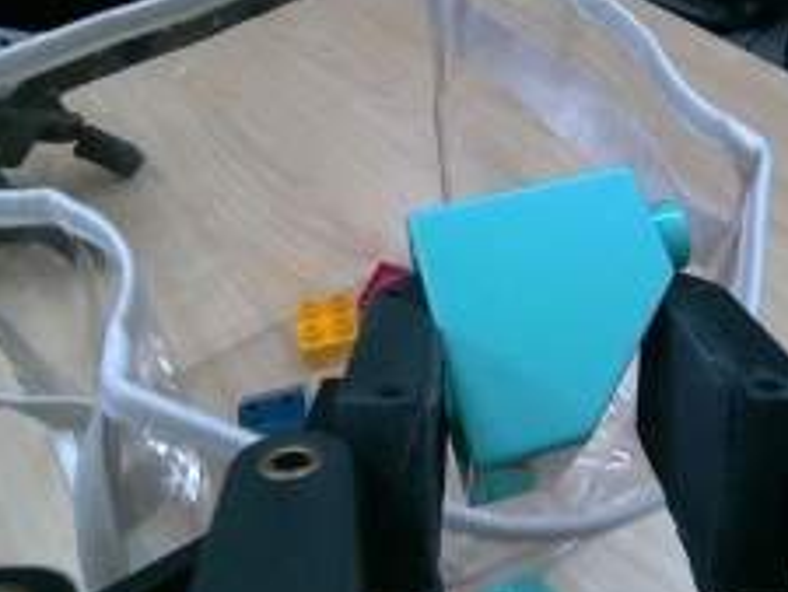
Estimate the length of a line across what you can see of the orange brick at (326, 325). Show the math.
Actual size ≈ 3.5 cm
Endpoints: (322, 300), (333, 362)
Apparent size = sqrt((333 - 322)^2 + (362 - 300)^2) = 63 px
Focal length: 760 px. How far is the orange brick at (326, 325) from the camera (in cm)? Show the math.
Distance = focal length * actual size / apparent size = 760 * 3.5 / 63 = 42.2 cm
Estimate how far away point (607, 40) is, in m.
0.265
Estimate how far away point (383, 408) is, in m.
0.074
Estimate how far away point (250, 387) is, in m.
0.400
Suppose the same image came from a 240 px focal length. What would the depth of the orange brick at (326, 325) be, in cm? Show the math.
Distance = focal length * actual size / apparent size = 240 * 3.5 / 63 = 13.3 cm
